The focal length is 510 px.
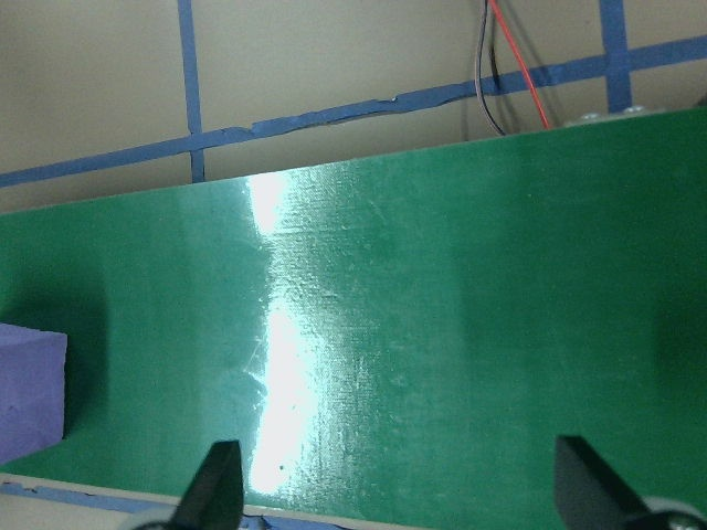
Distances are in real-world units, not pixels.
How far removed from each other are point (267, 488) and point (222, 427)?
0.034 metres

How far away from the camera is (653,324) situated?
173mm

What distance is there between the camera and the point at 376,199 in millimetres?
206

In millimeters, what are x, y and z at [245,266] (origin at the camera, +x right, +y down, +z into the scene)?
(-50, 1, 229)

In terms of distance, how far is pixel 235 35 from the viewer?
302 millimetres

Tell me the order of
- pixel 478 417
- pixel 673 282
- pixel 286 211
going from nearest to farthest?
pixel 673 282
pixel 478 417
pixel 286 211

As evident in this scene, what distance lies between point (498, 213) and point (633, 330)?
0.201 ft

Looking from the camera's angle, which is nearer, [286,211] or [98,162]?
[286,211]

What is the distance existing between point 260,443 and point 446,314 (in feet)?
0.340

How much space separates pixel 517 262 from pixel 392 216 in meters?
0.051

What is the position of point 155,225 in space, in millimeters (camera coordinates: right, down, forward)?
(-98, -19, 246)

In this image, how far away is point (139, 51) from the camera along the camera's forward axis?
329mm

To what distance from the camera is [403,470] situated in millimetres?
205

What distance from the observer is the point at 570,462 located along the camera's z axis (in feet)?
0.442

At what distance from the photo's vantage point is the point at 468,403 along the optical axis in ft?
0.642

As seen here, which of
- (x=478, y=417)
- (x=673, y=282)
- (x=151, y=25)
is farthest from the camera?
(x=151, y=25)

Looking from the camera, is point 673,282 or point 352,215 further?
point 352,215

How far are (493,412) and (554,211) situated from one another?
78 mm

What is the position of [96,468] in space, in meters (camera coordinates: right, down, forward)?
(-0.136, 0.106, 0.264)

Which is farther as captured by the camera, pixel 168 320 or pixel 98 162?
pixel 98 162

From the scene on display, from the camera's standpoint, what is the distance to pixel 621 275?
0.578 ft

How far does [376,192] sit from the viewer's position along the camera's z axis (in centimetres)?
20.6

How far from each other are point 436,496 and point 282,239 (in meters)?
0.122
